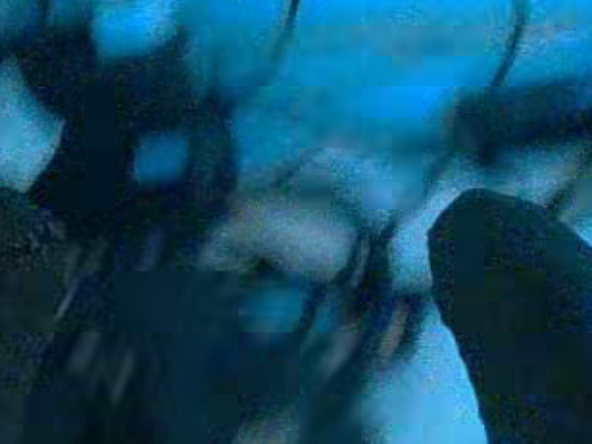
whats closer to the camera point x=531, y=212 or point x=22, y=129
Answer in a sentence.
Checking point x=531, y=212 against point x=22, y=129, the one with less depth is point x=531, y=212.

Looking at this photo, is point x=295, y=41 farther from the camera than point x=4, y=437?
Yes

What's the depth to point x=33, y=147? Roughly is fine. Answer in a sentence.
Seen from the camera, point x=33, y=147 lies at a depth of 37 cm.

Depth of point x=64, y=271 from the viewer? Roughly is fine. Answer in a sentence.
Point x=64, y=271 sits 10 cm from the camera.

Please estimate how far point x=4, y=437 lies from point x=33, y=147. Roughly is fine. Answer in a sentence.
The real-world distance between point x=4, y=437 and point x=33, y=147 is approximately 31 cm.

Guess how far point x=489, y=312 is from the lens. Roughly is fine. Answer in a sentence.
From the look of it, point x=489, y=312 is 10 cm from the camera.

What's the spatial distance between point x=489, y=312 and point x=295, y=41? Roughly is fine. Answer in a sentence.
The segment joining point x=489, y=312 and point x=295, y=41 has a length of 41 cm.

